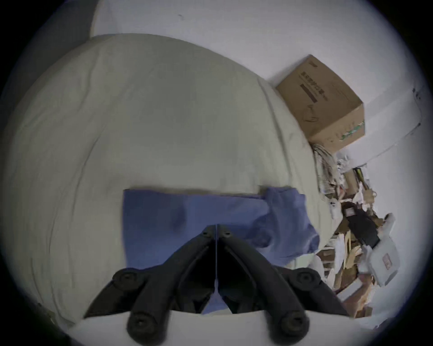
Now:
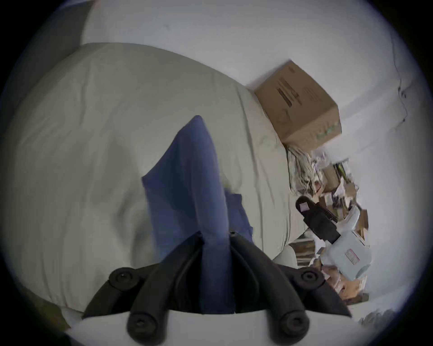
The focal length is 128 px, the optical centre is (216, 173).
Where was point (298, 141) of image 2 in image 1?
[324, 140]
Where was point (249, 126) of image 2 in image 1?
[277, 120]
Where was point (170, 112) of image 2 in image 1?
[192, 96]
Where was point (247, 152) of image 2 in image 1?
[279, 148]
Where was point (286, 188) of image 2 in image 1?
[316, 191]
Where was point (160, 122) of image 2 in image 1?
[181, 105]
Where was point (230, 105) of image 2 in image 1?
[256, 97]
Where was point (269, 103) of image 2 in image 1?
[292, 99]
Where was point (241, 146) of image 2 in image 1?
[273, 141]
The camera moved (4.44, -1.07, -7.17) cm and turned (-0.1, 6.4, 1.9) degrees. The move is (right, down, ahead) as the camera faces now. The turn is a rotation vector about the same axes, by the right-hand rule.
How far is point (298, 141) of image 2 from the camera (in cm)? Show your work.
Same point in image 1: (324, 140)
Lens distortion: too large to triangulate
Estimated depth ≈ 82.2 cm
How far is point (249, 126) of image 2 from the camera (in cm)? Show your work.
Same point in image 1: (277, 120)
Lens distortion: too large to triangulate
Estimated depth ≈ 61.0 cm
